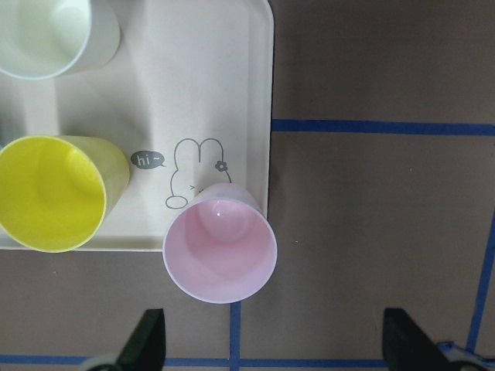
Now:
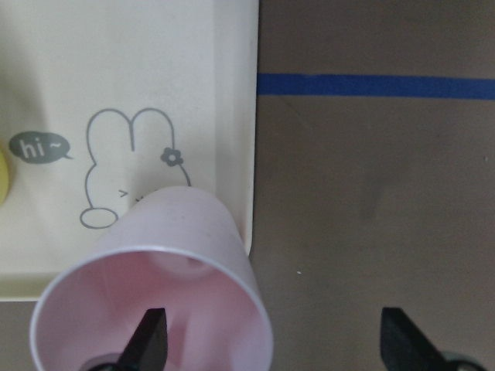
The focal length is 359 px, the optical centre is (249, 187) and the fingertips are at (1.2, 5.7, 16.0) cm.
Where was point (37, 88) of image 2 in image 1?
[150, 126]
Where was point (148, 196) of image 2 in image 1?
[206, 189]
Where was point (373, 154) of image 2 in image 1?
[339, 166]
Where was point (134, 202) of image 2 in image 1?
[197, 193]
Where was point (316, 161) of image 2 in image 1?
[305, 170]
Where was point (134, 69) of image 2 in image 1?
[203, 116]
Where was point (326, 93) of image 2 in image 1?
[311, 130]
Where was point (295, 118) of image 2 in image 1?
[292, 145]
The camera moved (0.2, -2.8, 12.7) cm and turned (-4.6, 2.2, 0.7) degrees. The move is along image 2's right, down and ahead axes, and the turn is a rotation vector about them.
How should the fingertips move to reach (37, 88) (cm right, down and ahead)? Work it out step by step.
Match in image 1: (150, 126)
Lens distortion: small
Without the rotation = (150, 126) rotated by (4.6, -2.2, -0.7) degrees = (132, 96)
Shift in x = 132 − 37 = 95 px
Pixels from centre = 132 − 249 = -117 px
Depth = (focal length × move right − pixels from centre × move ahead) ÷ shift = (359 × 0.2 − (-117) × 12.7) ÷ 95 = (71.8 − (-1485.9)) ÷ 95 = 1557.7 ÷ 95 = 16.4 cm
Right of the camera = (x − centre x) × depth ÷ focal length = (37 − 249) × 16.4 ÷ 359 = -9.7 cm
Down from the camera = (y − centre y) × depth ÷ focal length = (88 − 187) × 16.4 ÷ 359 = -4.5 cm
From the fingertips = (right, down, depth) − fingertips = (-9.7, -4.5, 16.4) − (1.2, 5.7, 16.0) = (-10.9, -10.2, 0.4) cm
Between the fingers? no
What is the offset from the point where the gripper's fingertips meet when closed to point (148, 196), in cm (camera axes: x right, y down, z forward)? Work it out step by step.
Match in image 1: (206, 189)
Lens distortion: small
Without the rotation = (206, 189) rotated by (4.6, -2.2, -0.7) degrees = (192, 161)
Shift in x = 192 − 148 = 44 px
Pixels from centre = 192 − 249 = -57 px
Depth = (focal length × move right − pixels from centre × move ahead) ÷ shift = (359 × 0.2 − (-57) × 12.7) ÷ 44 = (71.8 − (-723.9)) ÷ 44 = 795.7 ÷ 44 = 18.1 cm
Right of the camera = (x − centre x) × depth ÷ focal length = (148 − 249) × 18.1 ÷ 359 = -5.1 cm
Down from the camera = (y − centre y) × depth ÷ focal length = (196 − 187) × 18.1 ÷ 359 = 0.5 cm
From the fingertips = (right, down, depth) − fingertips = (-5.1, 0.5, 18.1) − (1.2, 5.7, 16.0) = (-6.3, -5.2, 2.1) cm
Between the fingers? no
